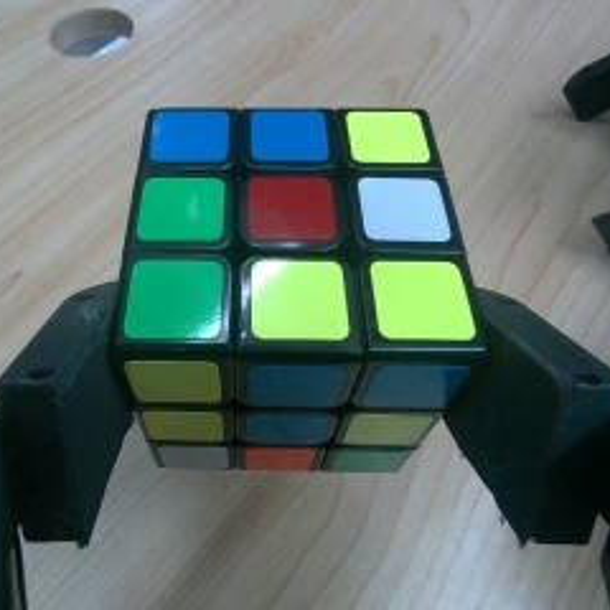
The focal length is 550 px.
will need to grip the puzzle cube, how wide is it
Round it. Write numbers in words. six centimetres
